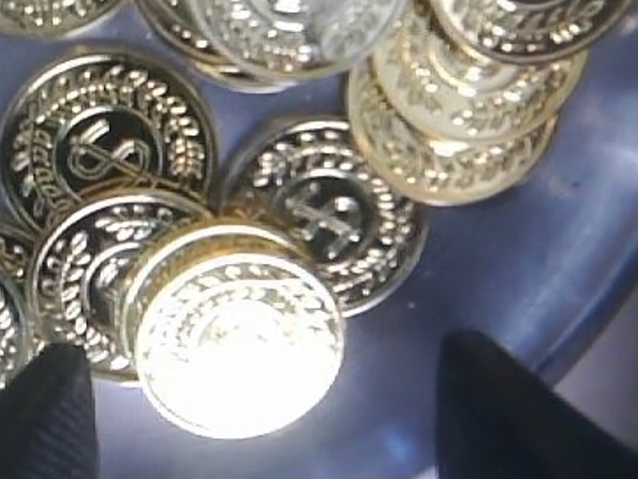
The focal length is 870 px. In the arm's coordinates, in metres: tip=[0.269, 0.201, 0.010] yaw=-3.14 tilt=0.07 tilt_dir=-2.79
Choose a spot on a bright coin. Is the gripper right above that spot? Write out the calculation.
Bright coin: at (238, 344)
Going straight down, the gripper lands at: (251, 331)
Gap right in the picture ≈ -0.002 m
Gap up in the picture ≈ -0.002 m
Picture right, in the arm's axes = (cos(yaw), sin(yaw)) = (cos(-3.14), sin(-3.14)) = (-1.000, -0.002)
Picture up, in the arm's axes = (-sin(yaw), cos(yaw)) = (0.002, -1.000)
Move = gap right * picture right + gap up * picture up = -0.002 * (-1.000, -0.002) + (-0.002) * (0.002, -1.000) = (0.002, 0.002) m
Goal = tip + move = (0.269, 0.201) + (0.002, 0.002) = (0.271, 0.203) m
Length of the move = sqrt(0.002^2 + 0.002^2) = 0.003 m
Lined up (within 0.02 m)? 0.003 < 0.02, so yes
